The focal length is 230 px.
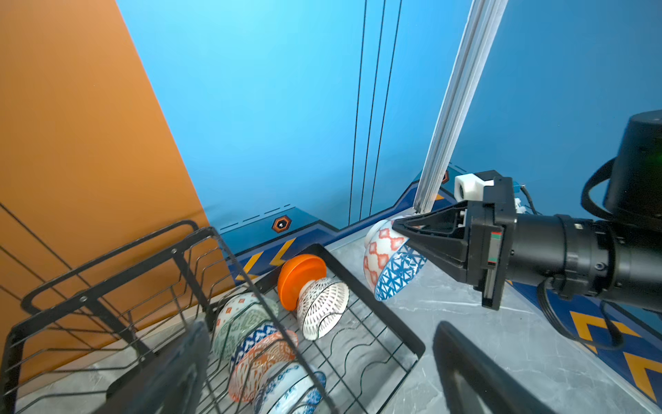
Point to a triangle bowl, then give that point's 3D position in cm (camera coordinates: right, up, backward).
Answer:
(398, 276), at (8.6, -7.8, -26.4)

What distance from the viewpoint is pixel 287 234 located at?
0.55m

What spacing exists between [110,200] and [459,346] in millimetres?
442

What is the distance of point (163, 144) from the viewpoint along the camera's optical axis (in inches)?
13.07

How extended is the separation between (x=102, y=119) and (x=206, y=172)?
0.14m

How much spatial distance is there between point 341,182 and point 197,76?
33.7 cm

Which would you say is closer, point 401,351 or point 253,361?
point 253,361

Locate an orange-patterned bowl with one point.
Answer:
(265,358)

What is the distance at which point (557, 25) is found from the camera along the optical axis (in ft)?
1.28

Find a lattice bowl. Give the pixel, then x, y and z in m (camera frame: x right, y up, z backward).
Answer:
[322,308], at (0.000, -0.180, -0.427)

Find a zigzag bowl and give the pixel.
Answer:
[256, 338]

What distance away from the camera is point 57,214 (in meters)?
0.32

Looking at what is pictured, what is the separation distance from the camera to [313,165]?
1.581ft

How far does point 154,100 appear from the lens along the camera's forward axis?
0.30 metres

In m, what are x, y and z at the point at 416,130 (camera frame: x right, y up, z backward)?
(0.235, 0.171, -0.580)

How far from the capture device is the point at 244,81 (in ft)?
1.11

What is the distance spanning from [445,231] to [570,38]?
424mm

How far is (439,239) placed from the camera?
216mm

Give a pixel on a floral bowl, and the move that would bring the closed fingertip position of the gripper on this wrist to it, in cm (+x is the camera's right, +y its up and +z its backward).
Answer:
[290,387], offset (-4.0, -16.6, -19.8)

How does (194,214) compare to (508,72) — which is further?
(508,72)

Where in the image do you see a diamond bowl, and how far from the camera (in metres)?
(378,251), 0.264 metres

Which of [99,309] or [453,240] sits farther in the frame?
[99,309]

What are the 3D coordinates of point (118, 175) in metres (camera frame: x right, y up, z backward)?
(-0.287, 0.036, -0.325)
